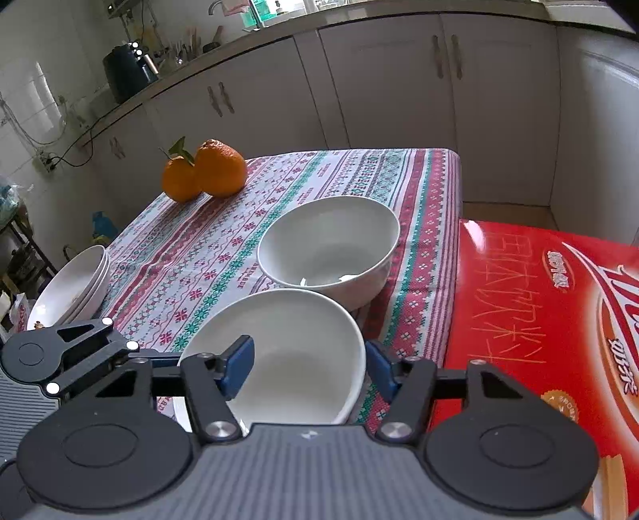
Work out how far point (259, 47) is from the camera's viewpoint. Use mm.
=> Estimated at 789 mm.
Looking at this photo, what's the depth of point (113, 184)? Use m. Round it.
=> Point (113, 184) sits about 1.60 m away.
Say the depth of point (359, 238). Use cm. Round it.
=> Estimated at 25 cm.
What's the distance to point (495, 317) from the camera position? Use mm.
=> It's roughly 194 mm from the lens.
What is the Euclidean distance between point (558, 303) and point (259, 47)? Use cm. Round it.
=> About 107 cm apart.
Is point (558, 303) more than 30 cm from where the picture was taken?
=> no
